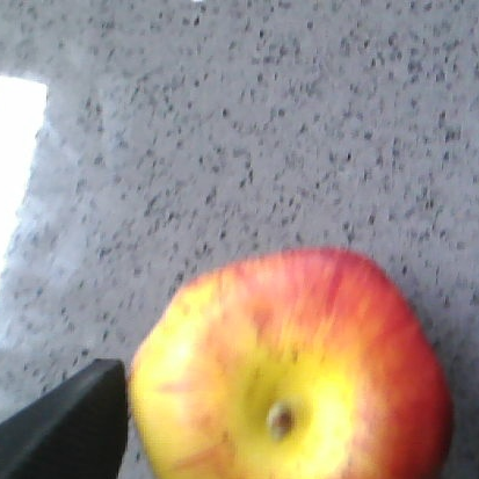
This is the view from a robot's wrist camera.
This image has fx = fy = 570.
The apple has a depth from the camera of 12 centimetres.
